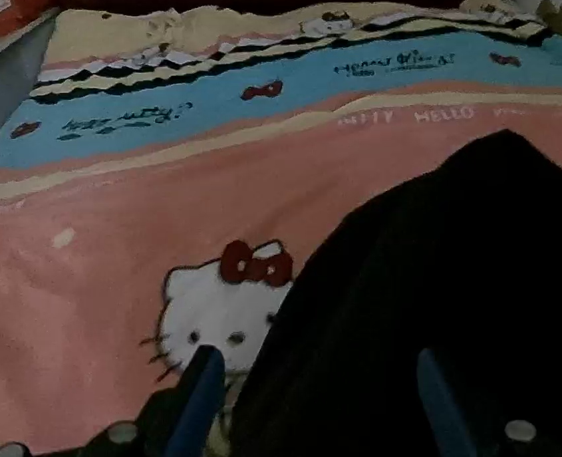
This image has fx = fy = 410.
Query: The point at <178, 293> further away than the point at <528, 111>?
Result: no
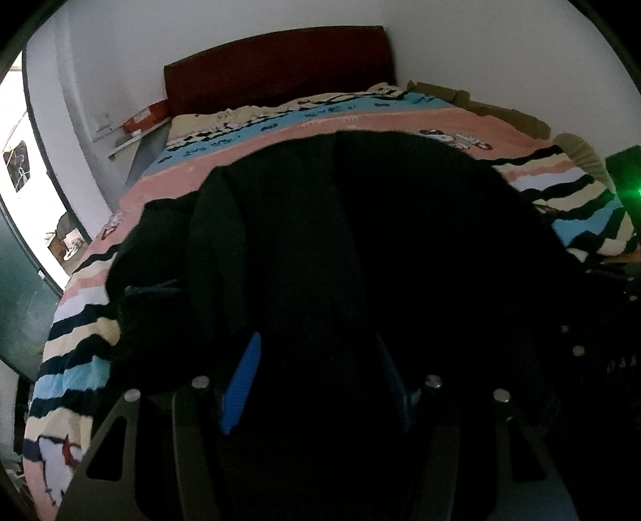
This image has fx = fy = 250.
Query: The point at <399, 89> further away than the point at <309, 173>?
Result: yes
